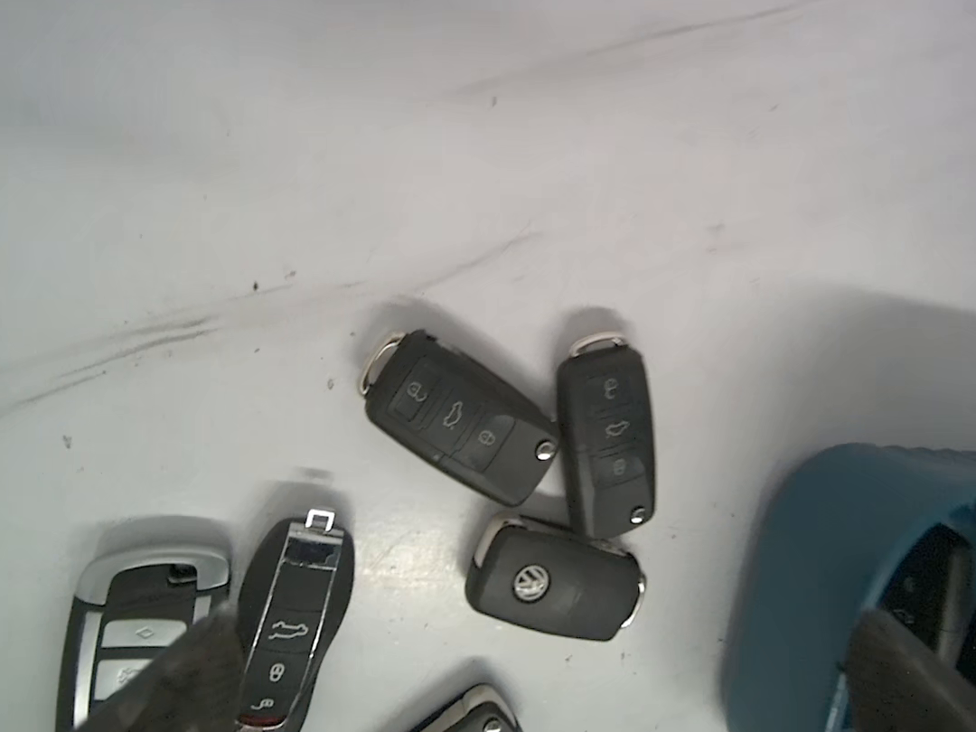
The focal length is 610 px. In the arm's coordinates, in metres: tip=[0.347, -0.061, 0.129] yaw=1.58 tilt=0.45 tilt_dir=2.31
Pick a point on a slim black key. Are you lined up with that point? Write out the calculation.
Slim black key: at (442, 402)
Going straight down, the gripper lands at: (410, 407)
Error right in the picture ≈ 0.010 m
Error up in the picture ≈ 0.000 m
Picture right, in the arm's axes = (cos(yaw), sin(yaw)) = (cos(1.58), sin(1.58)) = (-0.009, 1.000)
Picture up, in the arm's axes = (-sin(yaw), cos(yaw)) = (-1.000, -0.009)
Move = error right × picture right + error up × picture up = 0.010 × (-0.009, 1.000) + 0.000 × (-1.000, -0.009) = (0.000, 0.010) m
New position = tip + move = (0.347, -0.061) + (0.000, 0.010) = (0.347, -0.051) m
Length of the move = √(0.000² + 0.010²) = 0.010 m
Lined up (within 0.02 m)? 0.010 < 0.02, so yes
